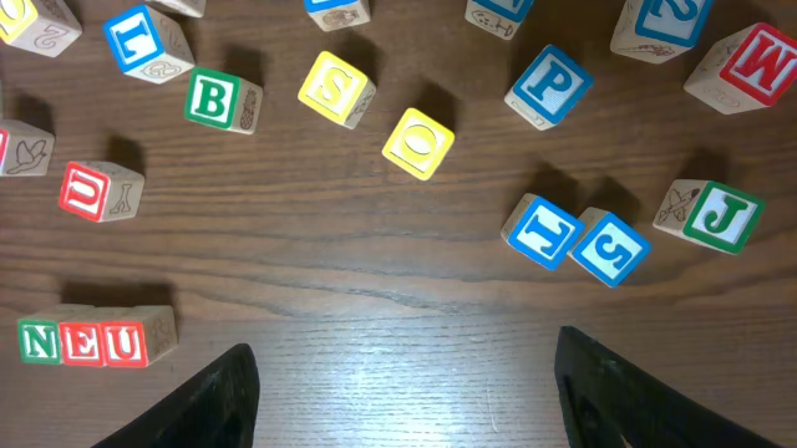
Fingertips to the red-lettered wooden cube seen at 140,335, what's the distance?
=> 227 mm
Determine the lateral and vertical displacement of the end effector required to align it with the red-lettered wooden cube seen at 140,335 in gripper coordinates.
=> 161 mm to the left / 98 mm down
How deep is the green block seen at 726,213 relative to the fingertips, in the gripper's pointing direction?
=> 113 mm
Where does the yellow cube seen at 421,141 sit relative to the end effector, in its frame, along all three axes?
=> 13 mm to the right / 21 mm up / 142 mm forward
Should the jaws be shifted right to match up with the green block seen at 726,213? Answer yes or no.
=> Yes
